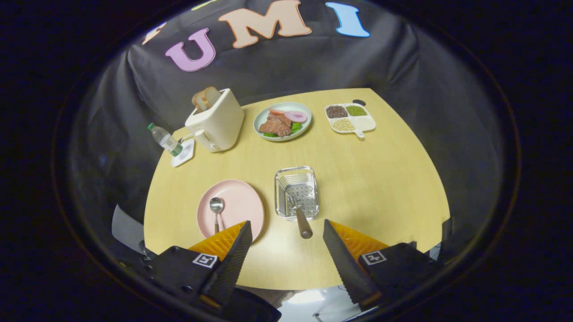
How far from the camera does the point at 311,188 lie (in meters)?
0.341

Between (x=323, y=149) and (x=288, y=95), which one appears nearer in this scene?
(x=323, y=149)

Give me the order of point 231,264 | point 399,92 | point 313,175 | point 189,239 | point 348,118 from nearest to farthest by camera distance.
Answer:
point 231,264 → point 313,175 → point 189,239 → point 348,118 → point 399,92

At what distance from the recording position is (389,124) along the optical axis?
0.438m

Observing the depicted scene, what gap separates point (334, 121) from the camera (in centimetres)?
45.8

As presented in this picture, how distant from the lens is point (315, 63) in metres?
0.530

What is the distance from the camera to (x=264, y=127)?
1.585 feet

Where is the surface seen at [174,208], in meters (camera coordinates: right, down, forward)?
(-0.416, 0.173, 0.389)

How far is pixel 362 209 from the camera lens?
0.299m

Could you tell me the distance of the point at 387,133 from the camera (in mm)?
416

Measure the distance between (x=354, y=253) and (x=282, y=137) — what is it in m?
0.400

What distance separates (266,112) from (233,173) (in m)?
0.306

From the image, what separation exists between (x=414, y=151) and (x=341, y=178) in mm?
295

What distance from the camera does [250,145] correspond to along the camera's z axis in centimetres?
49.1

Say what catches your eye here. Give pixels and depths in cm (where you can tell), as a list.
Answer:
- fork [301, 218]
- spoon [216, 208]: 35.4 cm
- wire cutlery holder [297, 192]
- cream toaster [217, 120]: 38.9 cm
- pink plate [239, 203]: 36.1 cm
- small white coaster [183, 153]: 53.9 cm

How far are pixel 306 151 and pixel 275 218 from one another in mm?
232

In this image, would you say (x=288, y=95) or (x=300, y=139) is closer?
(x=300, y=139)

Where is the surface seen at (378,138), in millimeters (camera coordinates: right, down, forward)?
(293, -108, 411)
